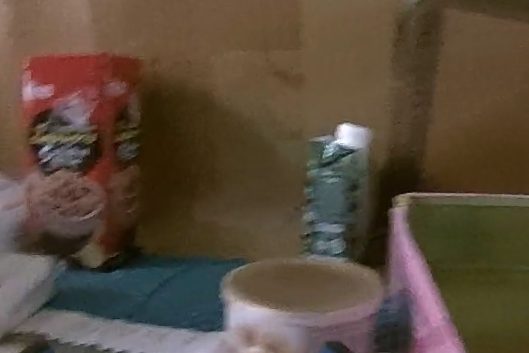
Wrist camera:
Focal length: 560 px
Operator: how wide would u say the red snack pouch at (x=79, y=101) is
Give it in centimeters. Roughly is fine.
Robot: 10 centimeters
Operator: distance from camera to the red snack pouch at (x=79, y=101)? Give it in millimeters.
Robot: 466 millimeters
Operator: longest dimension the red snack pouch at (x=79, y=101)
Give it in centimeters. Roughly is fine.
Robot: 18 centimeters
